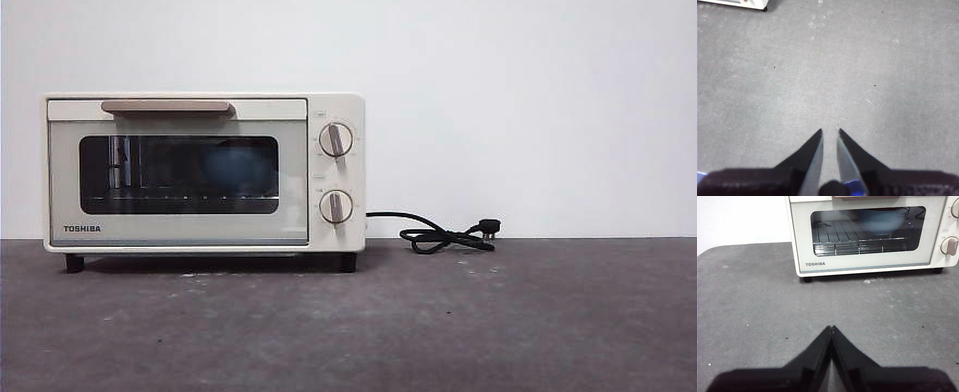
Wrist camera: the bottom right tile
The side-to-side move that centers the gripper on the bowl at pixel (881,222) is 4 inches to the right.
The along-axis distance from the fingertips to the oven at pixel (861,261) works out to 12 inches.
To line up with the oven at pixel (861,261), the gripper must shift right.
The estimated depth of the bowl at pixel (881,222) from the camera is 14 inches.
